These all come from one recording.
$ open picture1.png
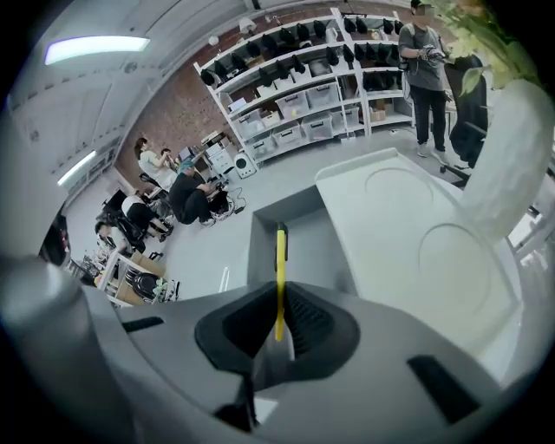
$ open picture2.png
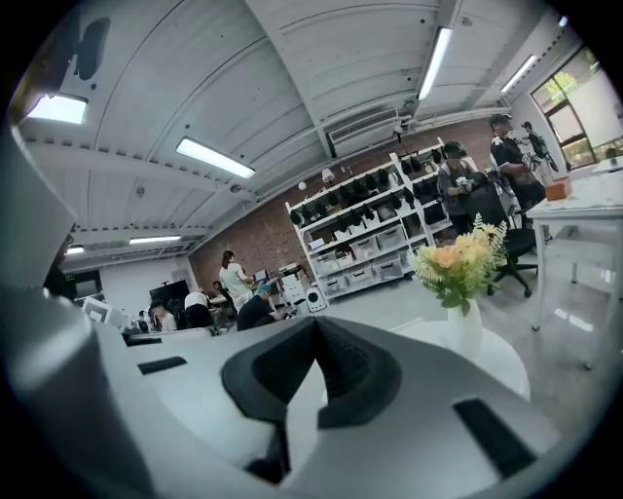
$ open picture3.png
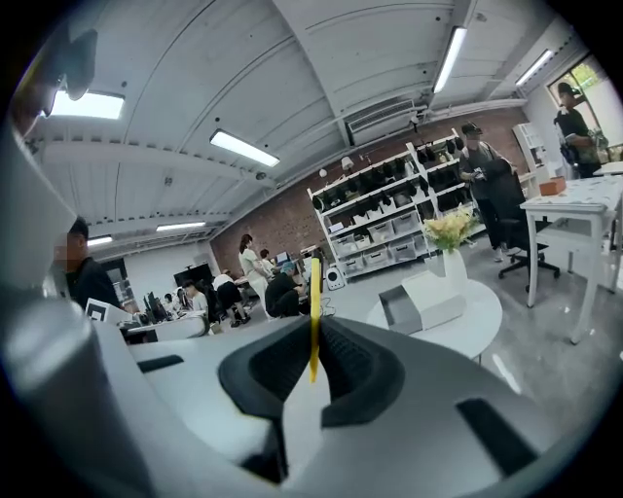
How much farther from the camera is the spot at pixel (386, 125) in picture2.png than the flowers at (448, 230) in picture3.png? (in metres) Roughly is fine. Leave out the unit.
1.7

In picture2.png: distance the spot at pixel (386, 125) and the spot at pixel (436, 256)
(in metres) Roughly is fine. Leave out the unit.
3.0

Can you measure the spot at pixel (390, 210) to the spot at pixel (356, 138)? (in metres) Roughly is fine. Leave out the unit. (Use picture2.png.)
1.4

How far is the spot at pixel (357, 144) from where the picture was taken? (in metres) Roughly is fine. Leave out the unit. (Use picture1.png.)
1.6

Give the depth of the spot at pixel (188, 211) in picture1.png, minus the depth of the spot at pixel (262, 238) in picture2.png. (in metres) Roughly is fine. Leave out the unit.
-2.0

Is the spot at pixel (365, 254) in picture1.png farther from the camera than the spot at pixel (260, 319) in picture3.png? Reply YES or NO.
NO

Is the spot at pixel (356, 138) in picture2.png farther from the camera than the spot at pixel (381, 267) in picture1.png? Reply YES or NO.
YES

